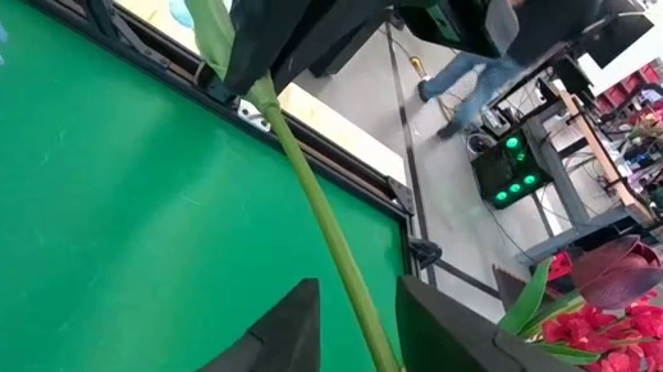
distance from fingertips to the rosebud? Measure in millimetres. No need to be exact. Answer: 196 millimetres
